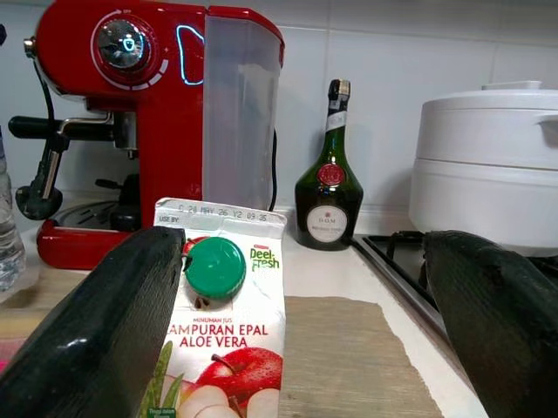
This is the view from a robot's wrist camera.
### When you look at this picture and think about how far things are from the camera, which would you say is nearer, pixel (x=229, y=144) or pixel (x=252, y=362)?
Pixel (x=252, y=362)

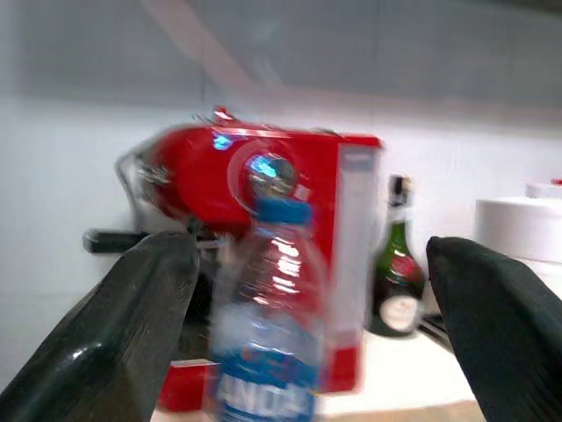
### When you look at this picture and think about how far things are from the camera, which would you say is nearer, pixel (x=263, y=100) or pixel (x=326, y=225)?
Pixel (x=326, y=225)

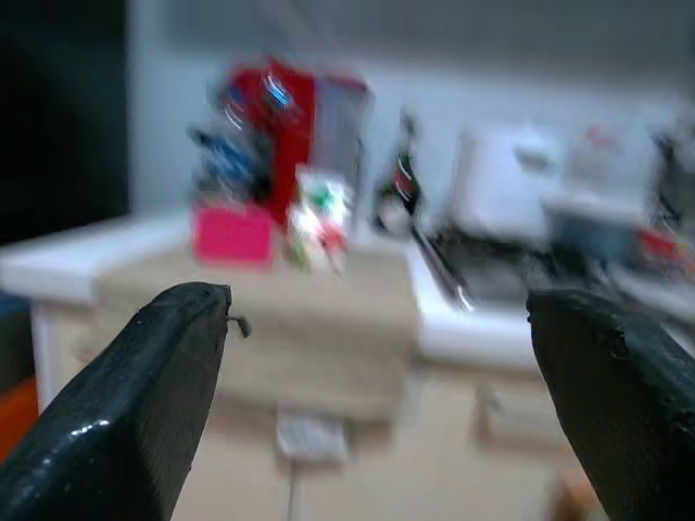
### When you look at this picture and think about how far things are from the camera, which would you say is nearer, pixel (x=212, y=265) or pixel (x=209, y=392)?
Pixel (x=209, y=392)

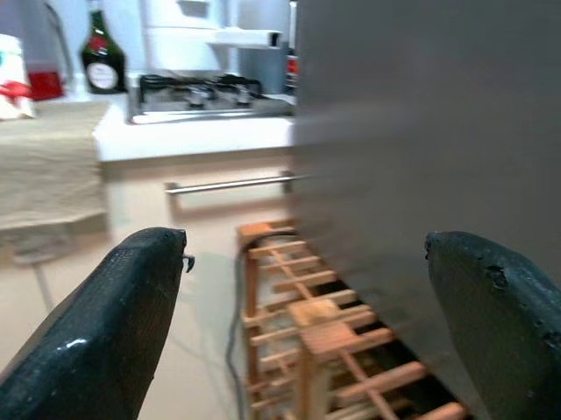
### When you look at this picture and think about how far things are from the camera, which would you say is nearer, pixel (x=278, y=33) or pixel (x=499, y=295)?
Pixel (x=499, y=295)

